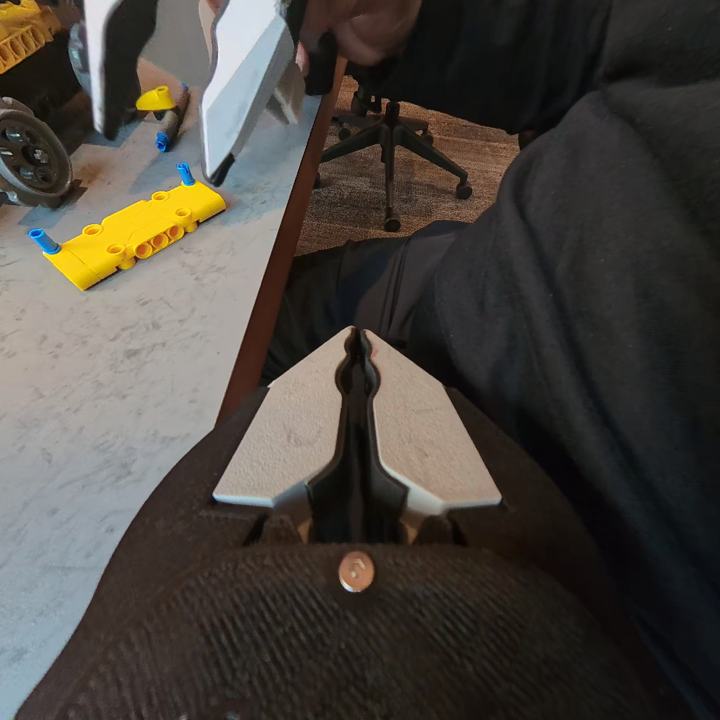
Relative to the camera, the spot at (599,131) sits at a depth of 112 mm.
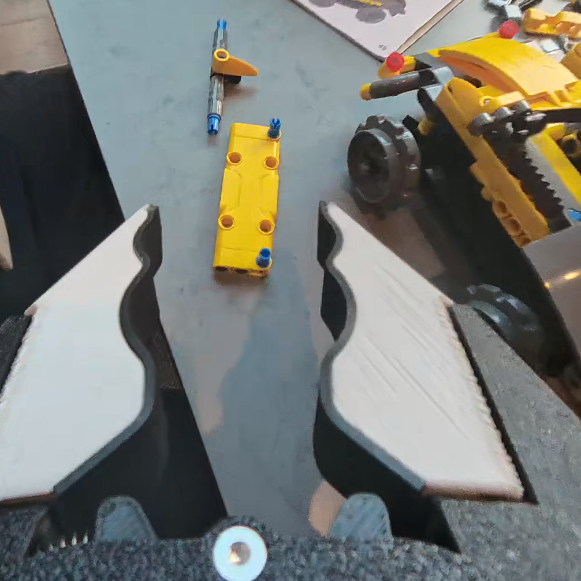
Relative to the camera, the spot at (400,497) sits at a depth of 69 mm.
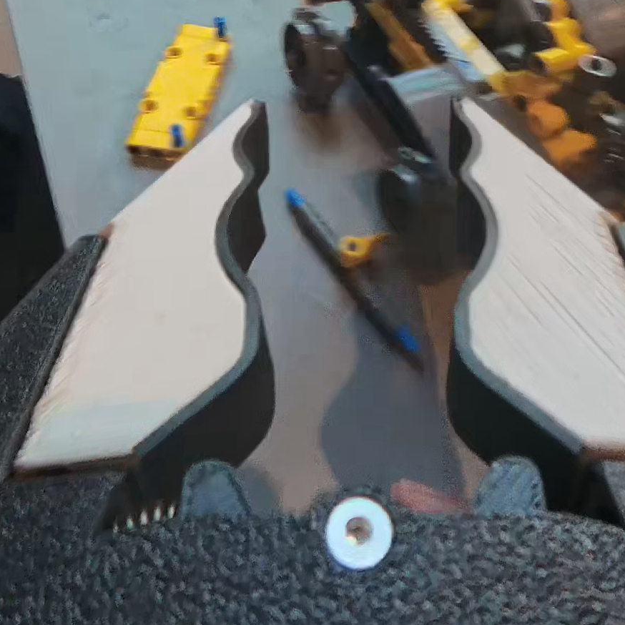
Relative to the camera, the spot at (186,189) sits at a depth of 102 mm.
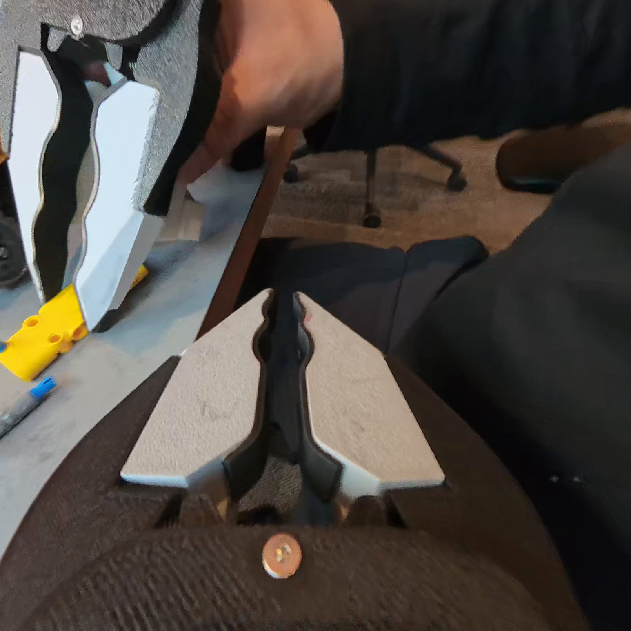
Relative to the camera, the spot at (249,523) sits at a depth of 198 mm.
